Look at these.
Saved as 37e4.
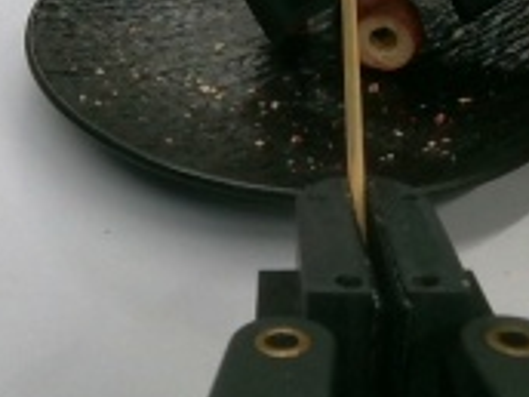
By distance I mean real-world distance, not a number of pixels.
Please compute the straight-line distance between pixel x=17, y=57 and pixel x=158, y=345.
Roughly 15.5cm
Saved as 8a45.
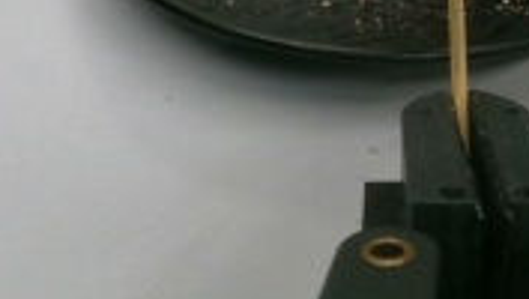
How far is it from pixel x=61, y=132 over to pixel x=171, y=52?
Roughly 4.1cm
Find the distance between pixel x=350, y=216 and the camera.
Roughly 16.5cm
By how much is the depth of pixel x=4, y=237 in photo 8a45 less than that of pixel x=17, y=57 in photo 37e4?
10.3cm
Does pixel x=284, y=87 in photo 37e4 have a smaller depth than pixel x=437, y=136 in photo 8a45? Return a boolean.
False
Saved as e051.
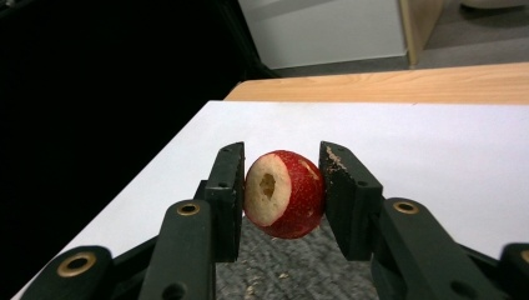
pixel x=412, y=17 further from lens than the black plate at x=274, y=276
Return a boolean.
True
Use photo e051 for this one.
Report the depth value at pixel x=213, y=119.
Roughly 52.5cm
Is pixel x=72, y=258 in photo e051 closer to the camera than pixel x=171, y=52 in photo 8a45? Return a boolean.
True
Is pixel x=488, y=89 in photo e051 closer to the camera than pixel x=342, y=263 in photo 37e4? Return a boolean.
False
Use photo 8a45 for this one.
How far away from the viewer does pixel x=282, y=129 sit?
Roughly 18.5cm
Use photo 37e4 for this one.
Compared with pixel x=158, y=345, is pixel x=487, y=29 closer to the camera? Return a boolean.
False
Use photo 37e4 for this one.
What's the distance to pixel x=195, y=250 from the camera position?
Roughly 19.9cm
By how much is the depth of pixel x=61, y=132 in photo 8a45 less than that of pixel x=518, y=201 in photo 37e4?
3.3cm
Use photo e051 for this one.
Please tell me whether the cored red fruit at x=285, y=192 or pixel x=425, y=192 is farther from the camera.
Pixel x=425, y=192
